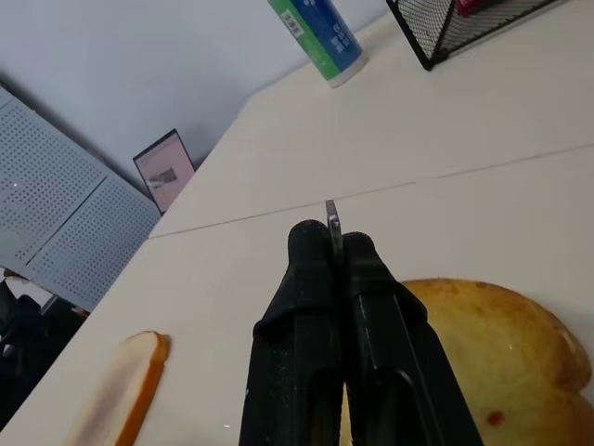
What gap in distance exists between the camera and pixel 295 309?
0.065m

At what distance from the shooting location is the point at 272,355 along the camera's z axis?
0.062m

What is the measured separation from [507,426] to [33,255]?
57.04 inches

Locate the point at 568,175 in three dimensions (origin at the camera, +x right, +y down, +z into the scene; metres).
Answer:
(0.131, -0.024, 0.172)

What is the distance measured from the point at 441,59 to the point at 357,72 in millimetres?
148

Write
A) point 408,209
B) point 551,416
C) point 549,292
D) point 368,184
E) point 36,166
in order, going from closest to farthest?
point 551,416 < point 549,292 < point 408,209 < point 368,184 < point 36,166

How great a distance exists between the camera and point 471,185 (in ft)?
0.688

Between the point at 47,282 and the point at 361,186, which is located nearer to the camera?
the point at 361,186

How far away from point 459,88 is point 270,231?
7.84 inches

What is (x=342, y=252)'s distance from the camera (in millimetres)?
88

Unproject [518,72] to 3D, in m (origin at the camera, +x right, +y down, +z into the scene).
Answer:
(0.157, -0.107, 0.252)

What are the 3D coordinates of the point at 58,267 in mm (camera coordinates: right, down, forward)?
(-814, 148, 1256)

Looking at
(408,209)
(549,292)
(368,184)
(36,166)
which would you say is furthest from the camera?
(36,166)

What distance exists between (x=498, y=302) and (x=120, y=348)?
358 mm

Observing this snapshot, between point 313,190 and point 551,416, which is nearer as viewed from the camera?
point 551,416

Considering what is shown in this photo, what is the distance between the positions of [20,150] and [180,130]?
58.7 centimetres

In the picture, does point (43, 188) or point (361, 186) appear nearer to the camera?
point (361, 186)

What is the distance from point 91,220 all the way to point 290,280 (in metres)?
1.429

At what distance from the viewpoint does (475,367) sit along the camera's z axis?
4.73 inches

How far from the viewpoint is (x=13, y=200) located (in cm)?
117.3

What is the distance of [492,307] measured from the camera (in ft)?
0.438

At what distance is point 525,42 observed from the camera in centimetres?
27.0

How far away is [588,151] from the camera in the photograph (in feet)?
0.566
